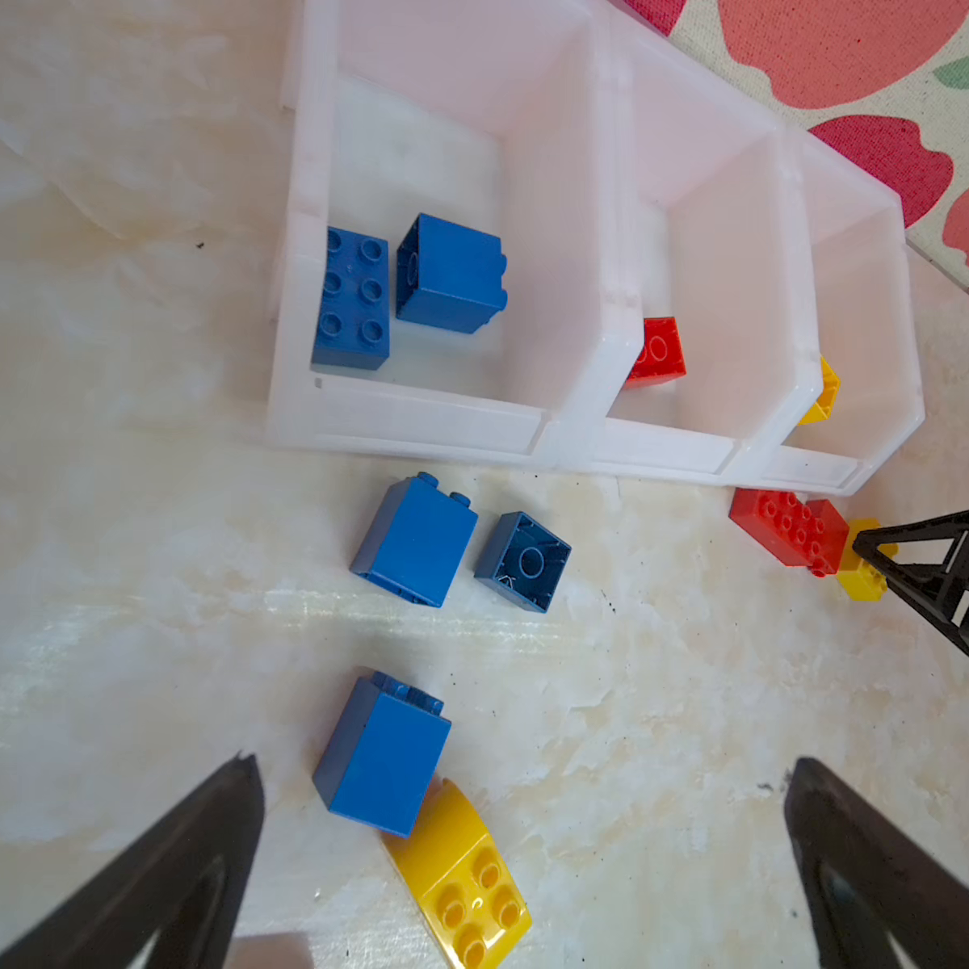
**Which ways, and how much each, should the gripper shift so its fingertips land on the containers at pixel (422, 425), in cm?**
left by 3.9, up by 1.1, forward by 12.9

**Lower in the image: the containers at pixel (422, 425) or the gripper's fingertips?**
the gripper's fingertips

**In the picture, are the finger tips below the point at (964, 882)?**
no

